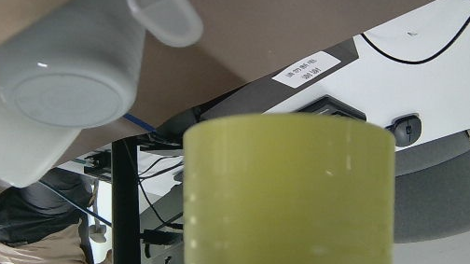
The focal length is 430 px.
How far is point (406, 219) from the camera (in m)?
1.607
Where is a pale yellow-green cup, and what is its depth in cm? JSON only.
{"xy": [289, 193], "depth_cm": 11.3}
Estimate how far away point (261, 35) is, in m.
0.432
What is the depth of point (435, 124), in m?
0.953
